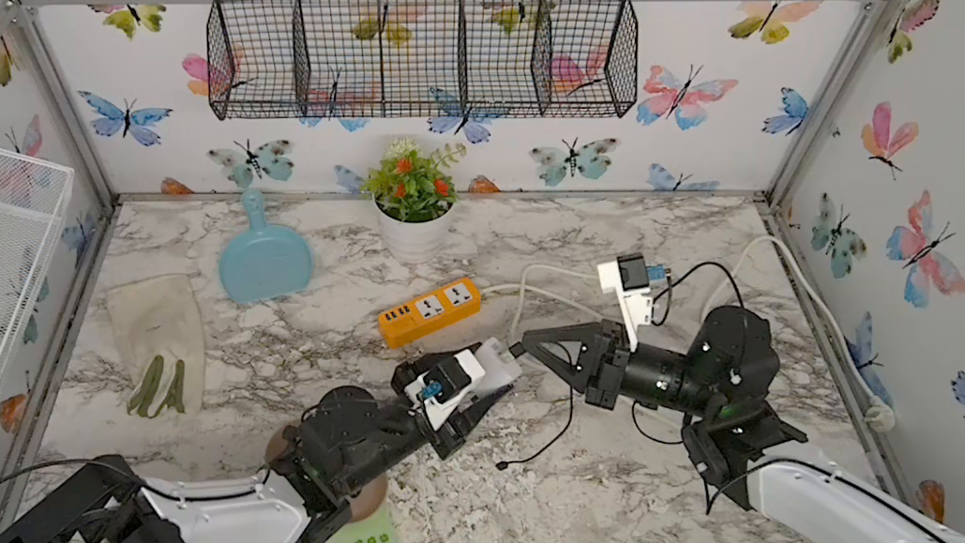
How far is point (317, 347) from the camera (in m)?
1.042
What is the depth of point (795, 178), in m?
1.206
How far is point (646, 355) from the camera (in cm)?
68.9
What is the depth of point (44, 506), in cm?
47.3
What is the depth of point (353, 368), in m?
1.018
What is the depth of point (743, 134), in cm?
117.0
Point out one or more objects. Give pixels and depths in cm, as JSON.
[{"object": "white power strip cord", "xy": [885, 419], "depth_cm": 97.6}, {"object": "beige cloth glove", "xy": [153, 317], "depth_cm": 106.4}, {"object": "blue plastic dustpan", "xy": [261, 263], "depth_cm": 113.1}, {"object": "orange power strip", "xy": [459, 299], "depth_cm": 105.8}, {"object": "potted plant white pot", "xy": [411, 242], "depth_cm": 110.3}]
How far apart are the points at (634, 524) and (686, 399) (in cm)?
27.6
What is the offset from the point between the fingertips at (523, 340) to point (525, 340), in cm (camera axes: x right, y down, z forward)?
0.1, 0.0, -0.4
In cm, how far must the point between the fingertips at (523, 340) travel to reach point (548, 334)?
2.8
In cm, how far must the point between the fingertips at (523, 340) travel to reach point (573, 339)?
5.3
